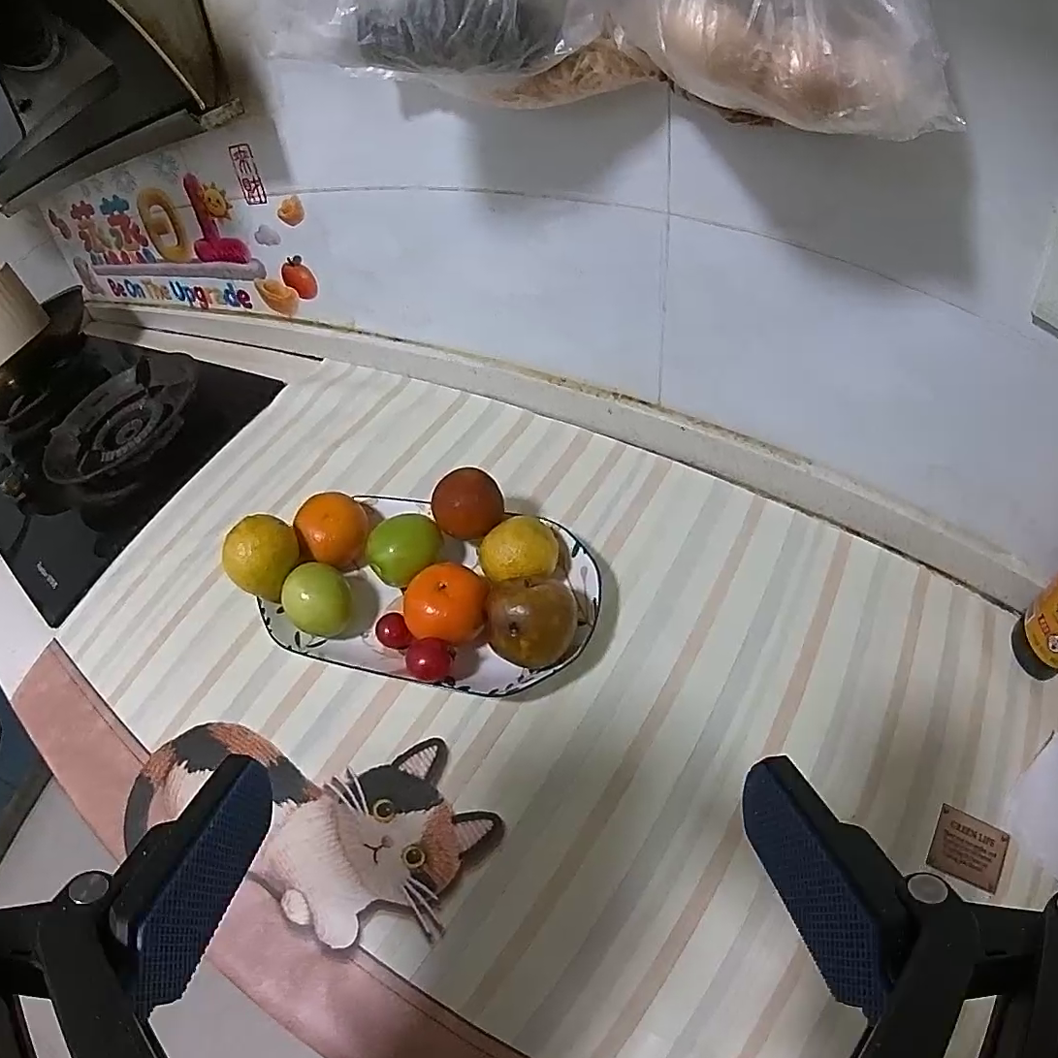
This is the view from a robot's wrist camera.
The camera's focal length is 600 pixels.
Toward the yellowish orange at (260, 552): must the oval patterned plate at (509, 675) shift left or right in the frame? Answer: Left
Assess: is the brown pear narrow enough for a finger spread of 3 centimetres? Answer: No
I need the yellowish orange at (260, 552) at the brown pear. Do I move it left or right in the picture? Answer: Right
